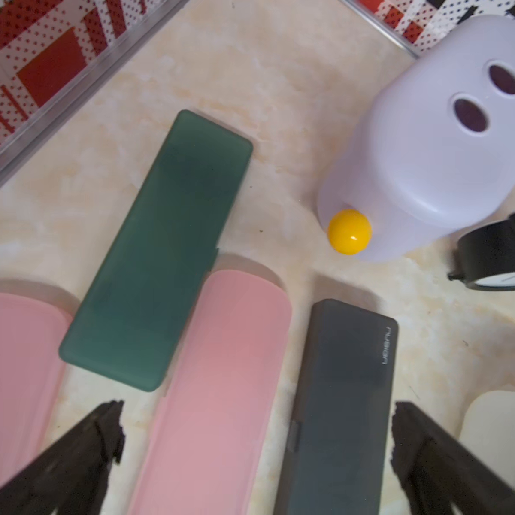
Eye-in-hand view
Seen in this image, does the black case at column 337, row 438 lie right or left of the gripper? Right
Toward the black case at column 337, row 438: must the dark green case at column 122, row 337 shift left or right in the frame? Right
If the robot picked up the yellow ball, which horizontal direction would it need to carry it to reach the dark green case at column 122, row 337? Left
Compared with the pink case at column 196, row 478, which side is the black case at column 337, row 438 on in the image, left or right? Right
When the dark green case at column 122, row 337 is moved to the yellow ball, is the motion up or down in the image? Up
Looking at this image, if the gripper moves 3.1 cm forward, will the fingertips stop short of the black case at column 337, row 438? Yes
